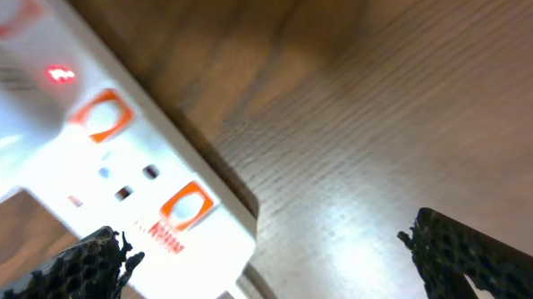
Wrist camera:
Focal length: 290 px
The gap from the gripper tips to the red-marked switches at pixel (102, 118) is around 84 mm.
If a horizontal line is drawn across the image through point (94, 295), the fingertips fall above it.
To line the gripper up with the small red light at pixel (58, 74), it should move 81 mm left and 45 mm up.
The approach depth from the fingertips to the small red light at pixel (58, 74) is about 46 mm.
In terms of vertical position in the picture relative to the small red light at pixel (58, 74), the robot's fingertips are further down.
